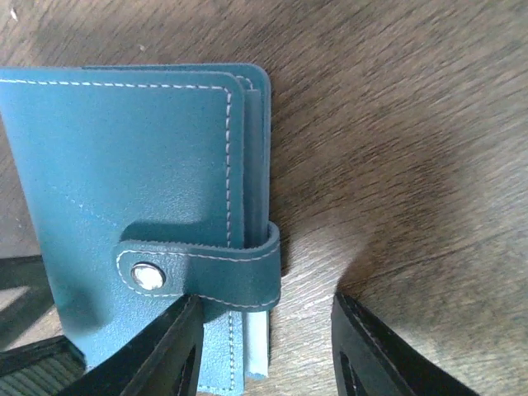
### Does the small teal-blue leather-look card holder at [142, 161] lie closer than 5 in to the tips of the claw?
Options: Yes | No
Yes

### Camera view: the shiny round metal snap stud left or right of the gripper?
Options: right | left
left

